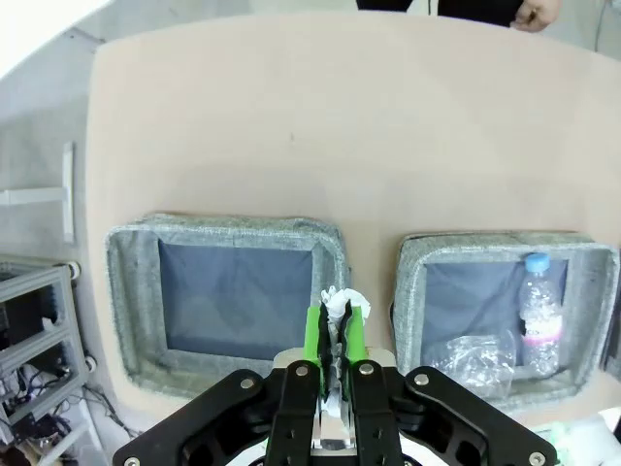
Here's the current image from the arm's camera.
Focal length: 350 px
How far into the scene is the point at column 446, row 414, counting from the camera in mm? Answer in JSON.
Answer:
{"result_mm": 87}
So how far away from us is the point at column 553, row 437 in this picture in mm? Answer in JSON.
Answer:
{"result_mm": 587}
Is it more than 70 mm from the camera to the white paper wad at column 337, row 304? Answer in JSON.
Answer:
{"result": true}
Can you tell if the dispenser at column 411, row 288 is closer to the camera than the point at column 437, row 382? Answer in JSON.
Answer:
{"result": null}
